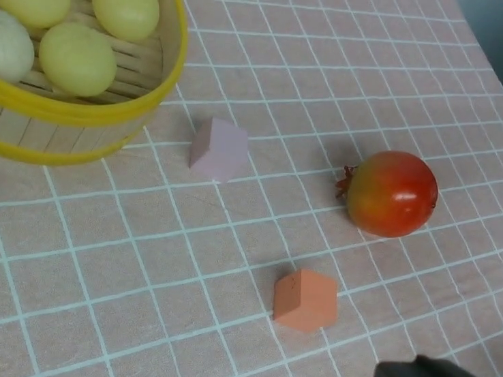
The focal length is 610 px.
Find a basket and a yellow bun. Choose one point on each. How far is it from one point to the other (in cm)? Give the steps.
Basket: pixel (38, 127), depth ≈ 40.1 cm
Yellow bun: pixel (78, 58), depth ≈ 41.0 cm
Offset across the image ≈ 5.3 cm
Depth offset = 41.0 - 40.1 = 0.9 cm
Straight-line distance = √(offset across the image² + depth offset²) = √(5.3² + 0.9²) = 5.4 cm
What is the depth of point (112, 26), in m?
0.458
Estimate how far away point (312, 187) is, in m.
0.570
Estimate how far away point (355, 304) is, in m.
0.543
